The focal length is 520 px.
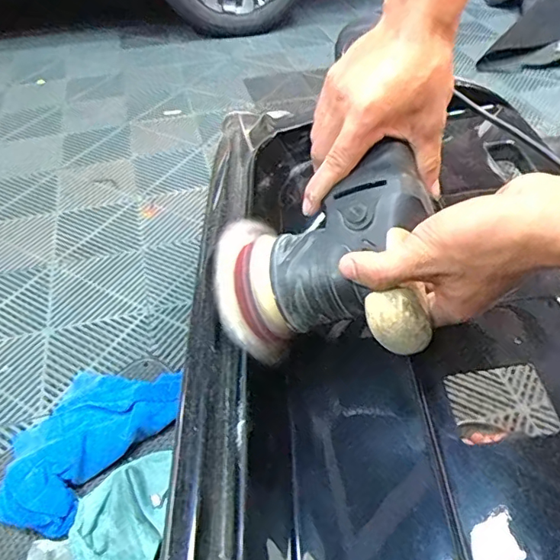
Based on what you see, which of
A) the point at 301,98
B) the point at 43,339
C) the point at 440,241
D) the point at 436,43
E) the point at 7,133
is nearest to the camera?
the point at 440,241

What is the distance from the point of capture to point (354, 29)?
2.12 metres

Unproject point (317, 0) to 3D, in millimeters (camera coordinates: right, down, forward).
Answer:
(145, -1095, 2054)

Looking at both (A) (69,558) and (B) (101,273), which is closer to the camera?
(A) (69,558)

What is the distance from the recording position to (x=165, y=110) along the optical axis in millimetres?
1568

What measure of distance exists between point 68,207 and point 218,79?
699 millimetres

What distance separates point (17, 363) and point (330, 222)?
31.75 inches

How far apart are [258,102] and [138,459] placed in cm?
119.5

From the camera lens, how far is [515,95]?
1.64 metres

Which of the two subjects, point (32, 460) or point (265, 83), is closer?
point (32, 460)

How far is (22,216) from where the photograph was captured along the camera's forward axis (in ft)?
4.09

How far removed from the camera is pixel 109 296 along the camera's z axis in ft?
3.52

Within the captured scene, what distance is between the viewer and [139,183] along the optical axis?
1319 millimetres

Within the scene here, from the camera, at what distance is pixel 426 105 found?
378 mm

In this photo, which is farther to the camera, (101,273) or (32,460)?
(101,273)

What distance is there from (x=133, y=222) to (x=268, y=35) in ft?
3.43

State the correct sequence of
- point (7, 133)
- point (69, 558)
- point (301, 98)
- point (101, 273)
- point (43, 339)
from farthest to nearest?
point (301, 98), point (7, 133), point (101, 273), point (43, 339), point (69, 558)

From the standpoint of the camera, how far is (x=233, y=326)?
15.10 inches

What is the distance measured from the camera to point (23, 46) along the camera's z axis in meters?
1.82

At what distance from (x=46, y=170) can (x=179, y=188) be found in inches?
14.20

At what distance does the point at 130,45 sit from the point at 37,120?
0.49 meters

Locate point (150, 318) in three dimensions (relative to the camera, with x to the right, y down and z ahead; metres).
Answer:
(-0.253, 0.075, 1.026)

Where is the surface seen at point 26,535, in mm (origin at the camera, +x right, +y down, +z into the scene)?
(-359, 362, 742)
